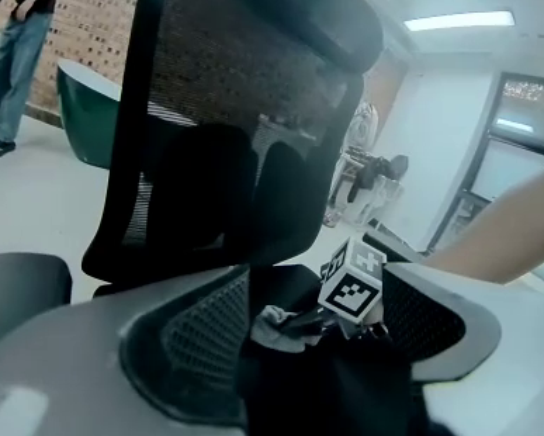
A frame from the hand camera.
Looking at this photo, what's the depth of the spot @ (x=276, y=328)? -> 0.35 meters.
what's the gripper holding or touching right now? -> a crumpled greyish cloth
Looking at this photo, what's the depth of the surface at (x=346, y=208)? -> 2.49 meters.
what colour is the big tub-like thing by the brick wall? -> it's dark green on the outside.
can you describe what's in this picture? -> a gripper's wide jaws and a cube with black and white markers are in front of a mesh-backed office chair, in a bright room with a brick-patterned wall and someone standing off to the left.
